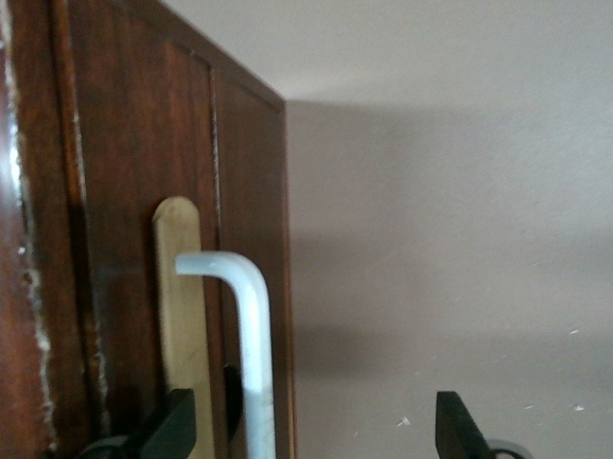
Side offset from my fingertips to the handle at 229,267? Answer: Left 29 millimetres
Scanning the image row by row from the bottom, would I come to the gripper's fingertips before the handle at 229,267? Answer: Yes
